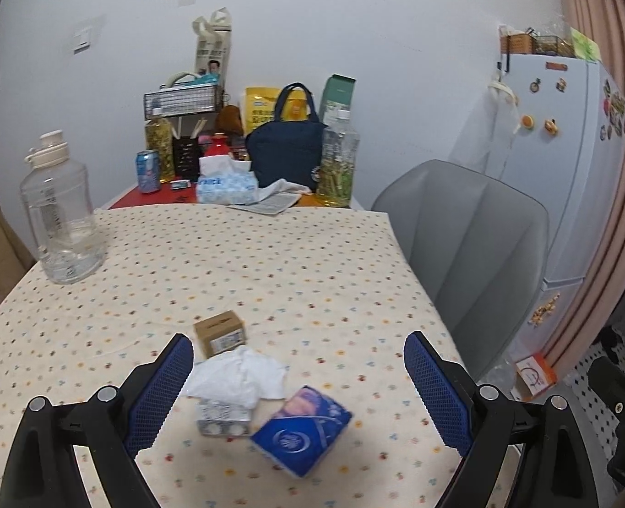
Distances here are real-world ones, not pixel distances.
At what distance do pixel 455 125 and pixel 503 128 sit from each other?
21.9cm

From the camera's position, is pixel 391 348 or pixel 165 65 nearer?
pixel 391 348

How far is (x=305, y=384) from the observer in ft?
0.82

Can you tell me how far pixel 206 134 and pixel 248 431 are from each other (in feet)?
2.87

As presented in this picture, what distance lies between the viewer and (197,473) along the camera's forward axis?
155mm

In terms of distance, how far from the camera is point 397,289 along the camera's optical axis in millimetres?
405

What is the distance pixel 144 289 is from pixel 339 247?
327 millimetres

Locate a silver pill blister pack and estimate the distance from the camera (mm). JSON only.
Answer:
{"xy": [224, 423], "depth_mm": 180}

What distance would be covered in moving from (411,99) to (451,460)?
113.1cm

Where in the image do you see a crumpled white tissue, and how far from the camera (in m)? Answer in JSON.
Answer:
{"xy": [238, 378], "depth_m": 0.225}

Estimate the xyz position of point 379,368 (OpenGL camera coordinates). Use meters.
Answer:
(0.072, -0.120, -0.276)

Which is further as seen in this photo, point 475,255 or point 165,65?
point 165,65

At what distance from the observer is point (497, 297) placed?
502 mm

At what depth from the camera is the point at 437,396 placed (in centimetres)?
7.7

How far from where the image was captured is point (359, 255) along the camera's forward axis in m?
0.48

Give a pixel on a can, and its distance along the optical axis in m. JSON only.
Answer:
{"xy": [149, 172], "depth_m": 0.631}

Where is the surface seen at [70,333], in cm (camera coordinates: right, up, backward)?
(-29.4, -9.7, -23.8)

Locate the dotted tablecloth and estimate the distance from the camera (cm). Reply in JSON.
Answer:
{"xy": [224, 268], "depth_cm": 39.7}

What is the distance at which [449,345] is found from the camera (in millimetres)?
312

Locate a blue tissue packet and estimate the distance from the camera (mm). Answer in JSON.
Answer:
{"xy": [302, 433], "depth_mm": 186}

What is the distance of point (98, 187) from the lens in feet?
3.01

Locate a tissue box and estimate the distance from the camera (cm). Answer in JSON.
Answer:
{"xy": [226, 185], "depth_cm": 58.7}

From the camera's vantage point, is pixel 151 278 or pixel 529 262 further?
pixel 529 262
